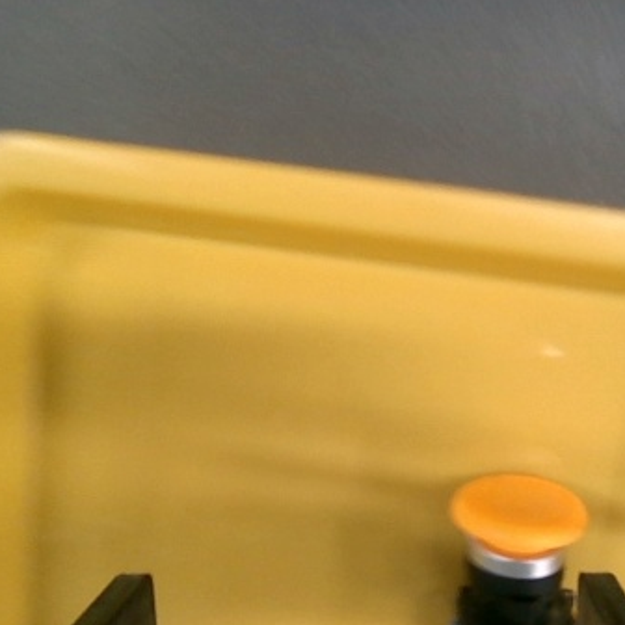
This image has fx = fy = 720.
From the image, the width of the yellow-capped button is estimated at 3.7 cm.
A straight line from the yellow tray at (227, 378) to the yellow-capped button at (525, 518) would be 10.0 cm long.
